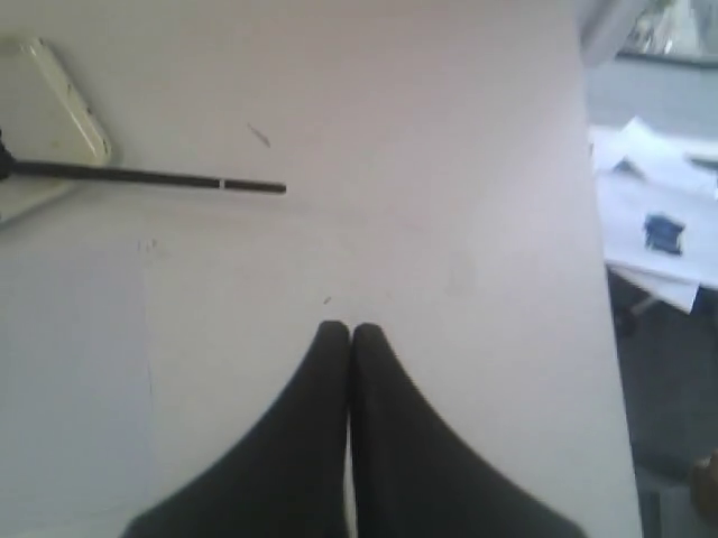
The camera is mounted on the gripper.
How much distance separates the camera from the spot at pixel column 218, row 256? In inches, please. The spot at pixel column 218, row 256 is at a depth of 20.6 inches.
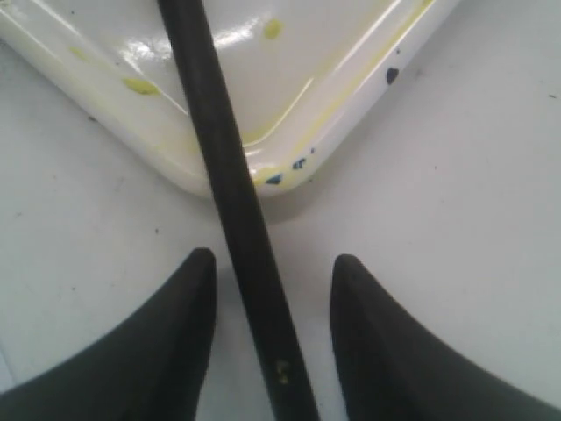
How much distance separates the camera from the spot at pixel column 230, row 149? In inches, please. The spot at pixel column 230, row 149 is at a depth of 4.2 inches.
